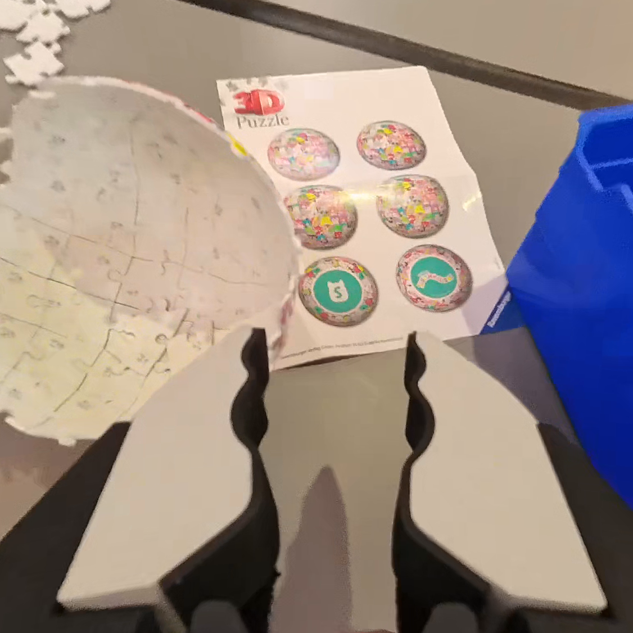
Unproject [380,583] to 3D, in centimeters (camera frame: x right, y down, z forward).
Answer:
(3.0, 12.3, 19.2)

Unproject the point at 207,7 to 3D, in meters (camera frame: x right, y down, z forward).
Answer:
(-0.077, -0.216, 0.360)

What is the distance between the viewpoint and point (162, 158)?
18.1 centimetres

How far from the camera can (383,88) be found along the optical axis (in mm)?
336

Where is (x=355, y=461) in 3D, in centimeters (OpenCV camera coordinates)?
(2.0, 7.4, 21.7)

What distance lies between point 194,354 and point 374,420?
0.10 m

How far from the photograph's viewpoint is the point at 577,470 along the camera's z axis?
76 millimetres

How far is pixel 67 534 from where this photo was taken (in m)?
0.07

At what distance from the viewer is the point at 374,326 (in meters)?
0.25

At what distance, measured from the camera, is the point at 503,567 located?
60mm

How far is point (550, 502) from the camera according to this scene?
7.0 centimetres

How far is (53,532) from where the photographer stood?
67 millimetres

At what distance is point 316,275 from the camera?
0.867 feet
